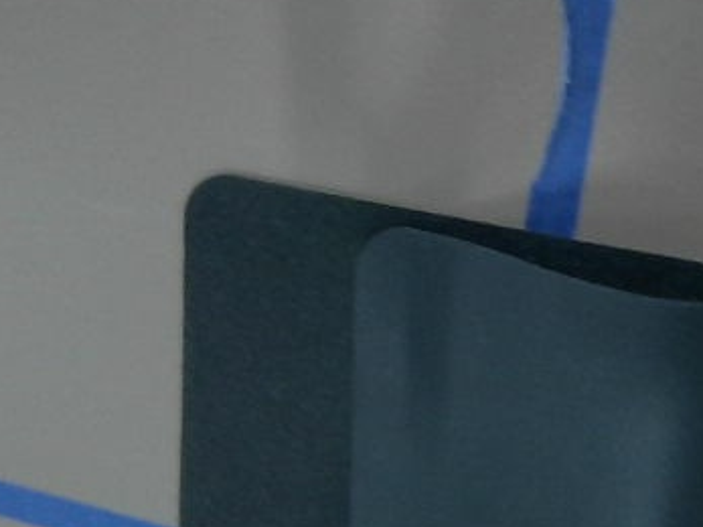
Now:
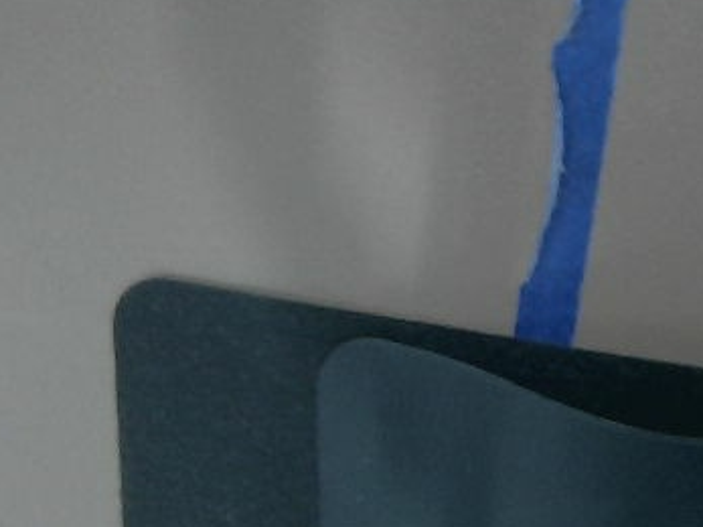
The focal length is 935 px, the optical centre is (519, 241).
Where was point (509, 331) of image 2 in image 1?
[520, 224]
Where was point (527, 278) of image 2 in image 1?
[537, 177]
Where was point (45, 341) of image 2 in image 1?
[125, 232]
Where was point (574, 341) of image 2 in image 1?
[575, 234]
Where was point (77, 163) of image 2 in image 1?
[162, 75]
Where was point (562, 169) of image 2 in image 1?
[568, 81]
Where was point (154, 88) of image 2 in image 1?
[229, 10]
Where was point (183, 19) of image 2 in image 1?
out of view
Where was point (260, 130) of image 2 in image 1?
[315, 47]
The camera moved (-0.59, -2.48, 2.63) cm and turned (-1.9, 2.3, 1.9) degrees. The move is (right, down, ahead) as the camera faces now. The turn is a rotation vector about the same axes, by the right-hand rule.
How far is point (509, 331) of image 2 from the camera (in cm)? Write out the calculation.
In image 1: (520, 224)
Lens distortion: small
Without the rotation = (520, 224) rotated by (1.9, -2.3, -1.9) degrees = (481, 194)
Shift in y = 194 − 331 = -137 px
Pixels from centre = 194 − 241 = -47 px
Depth = (focal length × move down − pixels from centre × move ahead) ÷ shift = (935 × (-2.48) − (-47) × 2.63) ÷ (-137) = (-2318.8 − (-123.61)) ÷ (-137) = -2195.19 ÷ (-137) = 16.0 cm
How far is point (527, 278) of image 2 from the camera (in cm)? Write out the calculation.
In image 1: (537, 177)
Lens distortion: small
Without the rotation = (537, 177) rotated by (1.9, -2.3, -1.9) degrees = (497, 146)
Shift in y = 146 − 278 = -132 px
Pixels from centre = 146 − 241 = -95 px
Depth = (focal length × move down − pixels from centre × move ahead) ÷ shift = (935 × (-2.48) − (-95) × 2.63) ÷ (-132) = (-2318.8 − (-249.85)) ÷ (-132) = -2068.95 ÷ (-132) = 15.7 cm
